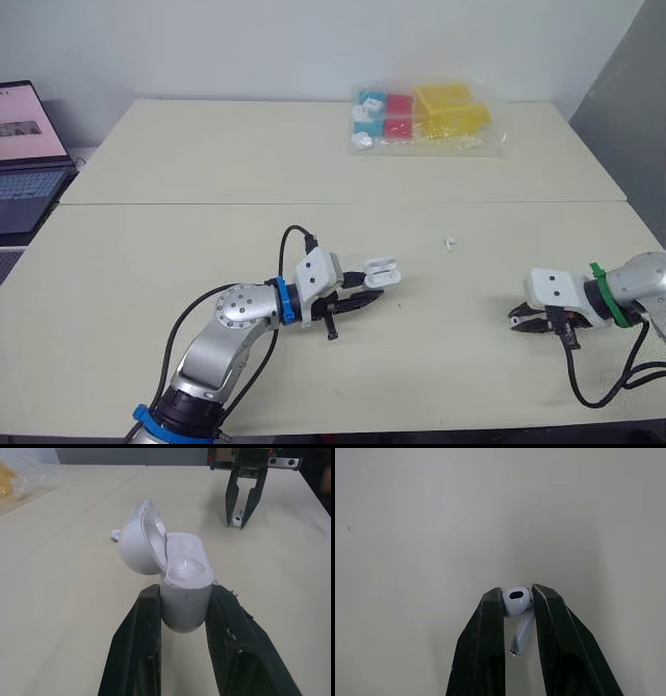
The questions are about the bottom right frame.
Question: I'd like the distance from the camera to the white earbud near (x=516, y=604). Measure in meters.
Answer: 0.092 meters

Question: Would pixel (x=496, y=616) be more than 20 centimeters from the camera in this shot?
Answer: no

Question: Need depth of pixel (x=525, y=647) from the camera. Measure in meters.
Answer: 0.105 meters

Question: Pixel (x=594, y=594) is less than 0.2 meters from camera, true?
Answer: yes

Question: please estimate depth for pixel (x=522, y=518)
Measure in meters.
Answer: 0.116 meters

